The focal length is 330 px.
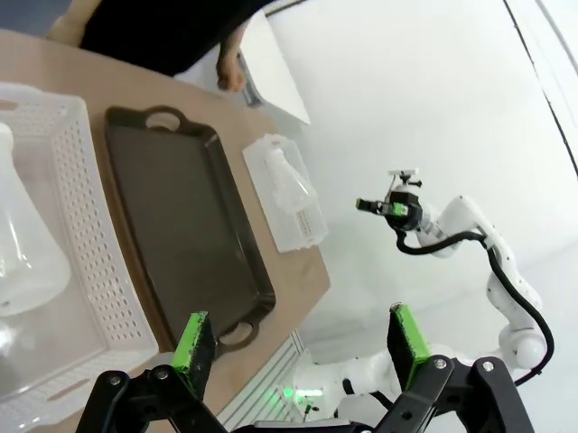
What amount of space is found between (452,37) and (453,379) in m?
1.899

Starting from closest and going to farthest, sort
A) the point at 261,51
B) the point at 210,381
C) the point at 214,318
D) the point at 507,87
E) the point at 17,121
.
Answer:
the point at 17,121 → the point at 210,381 → the point at 214,318 → the point at 261,51 → the point at 507,87

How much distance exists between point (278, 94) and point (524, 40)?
1.537 meters

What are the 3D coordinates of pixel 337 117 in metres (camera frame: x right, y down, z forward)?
(0.256, -0.543, 1.650)

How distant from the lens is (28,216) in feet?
0.687

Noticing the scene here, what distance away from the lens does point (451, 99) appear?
1.511 metres

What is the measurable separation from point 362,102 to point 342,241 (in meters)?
0.766

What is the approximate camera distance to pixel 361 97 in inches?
63.04

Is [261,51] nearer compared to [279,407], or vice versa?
[279,407]

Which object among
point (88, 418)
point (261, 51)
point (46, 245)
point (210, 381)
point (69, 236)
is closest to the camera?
point (88, 418)

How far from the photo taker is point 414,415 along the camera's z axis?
0.071 metres

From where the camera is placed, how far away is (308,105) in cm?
166.4

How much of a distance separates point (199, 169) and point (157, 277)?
24.1 cm

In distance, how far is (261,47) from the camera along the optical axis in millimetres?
1213

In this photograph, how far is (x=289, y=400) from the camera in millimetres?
870

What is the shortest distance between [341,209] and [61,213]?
61.51 inches

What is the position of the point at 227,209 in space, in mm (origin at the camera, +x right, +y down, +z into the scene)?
(-119, -22, 624)

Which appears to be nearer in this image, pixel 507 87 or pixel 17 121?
pixel 17 121

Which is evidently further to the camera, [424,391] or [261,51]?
[261,51]

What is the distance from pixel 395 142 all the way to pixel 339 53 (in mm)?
558

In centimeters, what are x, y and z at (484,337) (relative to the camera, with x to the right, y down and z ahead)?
(115.7, 69.0, 160.8)

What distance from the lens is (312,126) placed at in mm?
1687

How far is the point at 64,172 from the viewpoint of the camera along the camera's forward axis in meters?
0.298
